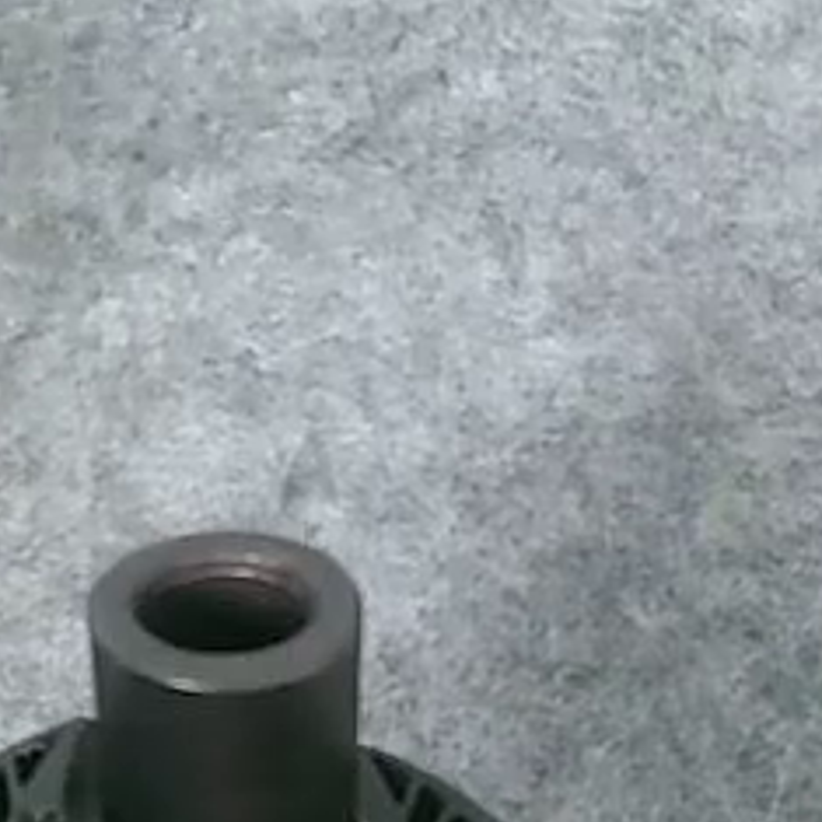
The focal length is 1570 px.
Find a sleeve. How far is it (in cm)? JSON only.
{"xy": [225, 694], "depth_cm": 10.8}
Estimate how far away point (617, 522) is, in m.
0.246
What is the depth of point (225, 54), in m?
0.293
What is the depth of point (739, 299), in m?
0.259
